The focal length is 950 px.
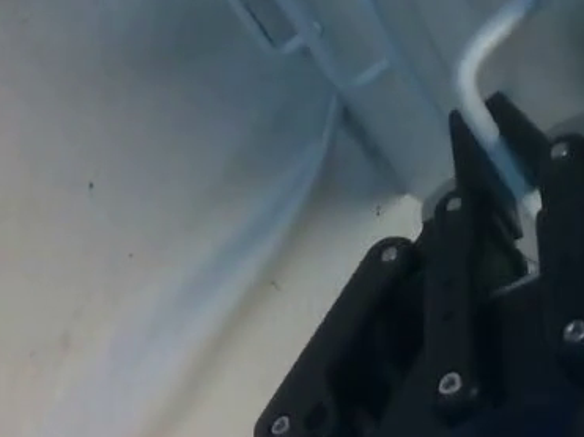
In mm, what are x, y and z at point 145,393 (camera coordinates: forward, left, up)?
(547, 83, -100)

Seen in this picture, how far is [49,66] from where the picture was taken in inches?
18.50

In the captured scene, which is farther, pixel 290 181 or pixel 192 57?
pixel 290 181

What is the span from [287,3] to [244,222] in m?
0.146

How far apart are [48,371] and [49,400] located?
0.67 inches

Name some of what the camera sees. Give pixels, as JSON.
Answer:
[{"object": "thin metal handle", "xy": [471, 65]}]

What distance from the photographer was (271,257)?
54.9cm

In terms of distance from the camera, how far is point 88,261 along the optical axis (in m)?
0.509

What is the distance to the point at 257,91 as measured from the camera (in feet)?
1.687

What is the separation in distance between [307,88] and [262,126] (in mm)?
32

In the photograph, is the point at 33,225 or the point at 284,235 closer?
the point at 33,225

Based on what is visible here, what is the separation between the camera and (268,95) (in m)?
0.517

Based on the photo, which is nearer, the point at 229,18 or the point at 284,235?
the point at 229,18

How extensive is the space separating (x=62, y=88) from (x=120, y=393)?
0.173 m

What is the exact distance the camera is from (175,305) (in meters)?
0.536

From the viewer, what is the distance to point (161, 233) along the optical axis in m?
0.520

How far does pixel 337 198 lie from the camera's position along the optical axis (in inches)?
21.84

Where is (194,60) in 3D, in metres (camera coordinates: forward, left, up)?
(0.496, 0.049, 0.079)
